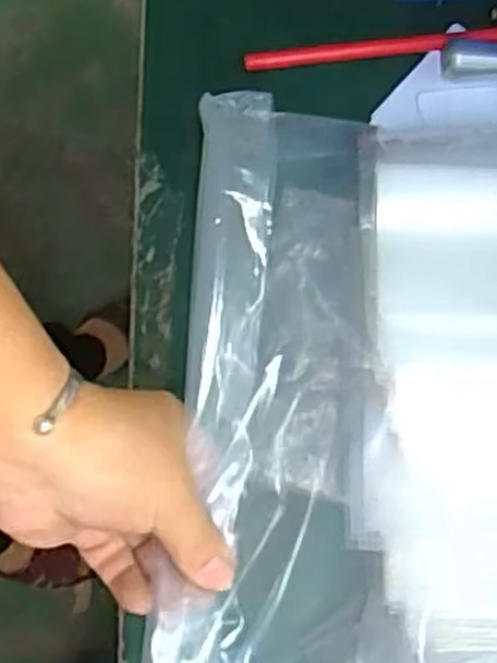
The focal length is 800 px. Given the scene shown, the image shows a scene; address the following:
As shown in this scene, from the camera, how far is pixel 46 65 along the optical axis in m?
1.238

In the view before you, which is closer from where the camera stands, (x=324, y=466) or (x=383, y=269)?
(x=383, y=269)

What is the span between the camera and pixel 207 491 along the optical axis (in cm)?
36.5

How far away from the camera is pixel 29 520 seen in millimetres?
316

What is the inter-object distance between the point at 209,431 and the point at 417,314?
107 millimetres

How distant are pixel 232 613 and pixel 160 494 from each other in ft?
0.244

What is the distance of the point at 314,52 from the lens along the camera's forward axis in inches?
16.26

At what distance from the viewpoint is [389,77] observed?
41.6 centimetres

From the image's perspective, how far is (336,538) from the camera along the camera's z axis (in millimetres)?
395

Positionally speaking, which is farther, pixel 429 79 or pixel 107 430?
pixel 429 79

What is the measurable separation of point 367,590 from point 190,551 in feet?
0.327

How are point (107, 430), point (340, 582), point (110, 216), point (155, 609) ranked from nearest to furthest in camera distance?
point (107, 430) < point (155, 609) < point (340, 582) < point (110, 216)

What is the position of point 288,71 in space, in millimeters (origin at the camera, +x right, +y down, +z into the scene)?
(21, -140, 417)

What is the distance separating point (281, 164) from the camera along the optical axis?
0.399m

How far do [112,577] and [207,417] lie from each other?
0.251ft

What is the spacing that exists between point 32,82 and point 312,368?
100.8 cm

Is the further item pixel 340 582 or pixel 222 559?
pixel 340 582

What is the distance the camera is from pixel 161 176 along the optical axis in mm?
420

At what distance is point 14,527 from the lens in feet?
1.043

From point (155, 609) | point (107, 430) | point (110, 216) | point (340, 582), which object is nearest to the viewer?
point (107, 430)

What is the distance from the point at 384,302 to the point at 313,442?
95 mm

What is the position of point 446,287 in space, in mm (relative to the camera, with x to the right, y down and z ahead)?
(83, -18, 329)

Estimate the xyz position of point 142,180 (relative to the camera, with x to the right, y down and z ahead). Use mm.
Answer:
(-55, -79, 419)
